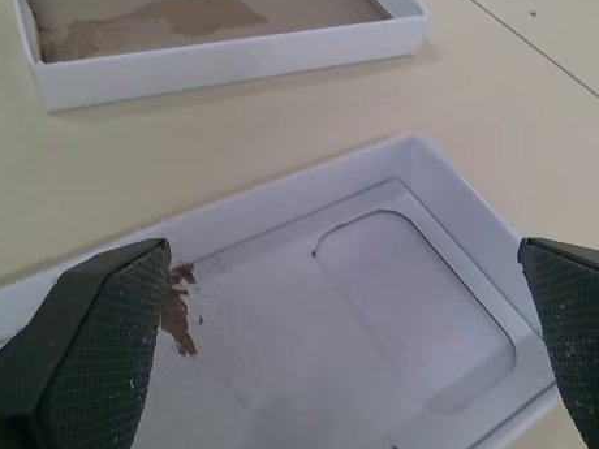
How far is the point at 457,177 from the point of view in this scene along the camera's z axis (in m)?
0.21

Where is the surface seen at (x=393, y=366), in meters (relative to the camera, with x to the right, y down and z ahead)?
(0.032, 0.048, 0.173)

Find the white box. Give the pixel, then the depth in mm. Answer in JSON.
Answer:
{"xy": [203, 8], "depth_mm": 278}

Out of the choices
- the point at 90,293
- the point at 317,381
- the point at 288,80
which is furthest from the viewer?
the point at 288,80

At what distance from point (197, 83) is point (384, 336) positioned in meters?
0.14

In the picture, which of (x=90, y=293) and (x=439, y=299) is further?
(x=439, y=299)

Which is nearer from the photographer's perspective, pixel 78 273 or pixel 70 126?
pixel 78 273

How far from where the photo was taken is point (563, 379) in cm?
8.6

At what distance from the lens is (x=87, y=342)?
66 millimetres

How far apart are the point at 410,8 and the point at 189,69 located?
0.14 metres

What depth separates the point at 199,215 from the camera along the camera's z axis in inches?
7.32

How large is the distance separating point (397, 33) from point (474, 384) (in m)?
0.18

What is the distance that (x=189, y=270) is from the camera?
0.596 feet

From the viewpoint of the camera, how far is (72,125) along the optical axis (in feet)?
0.69

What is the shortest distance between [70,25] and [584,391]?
261 millimetres

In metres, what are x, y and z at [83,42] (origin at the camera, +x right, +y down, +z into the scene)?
(-0.102, -0.086, 0.241)

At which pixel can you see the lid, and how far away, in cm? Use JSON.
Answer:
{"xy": [320, 353], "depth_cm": 17.1}

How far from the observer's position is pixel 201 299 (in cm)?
17.6

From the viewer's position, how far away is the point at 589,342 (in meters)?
0.08
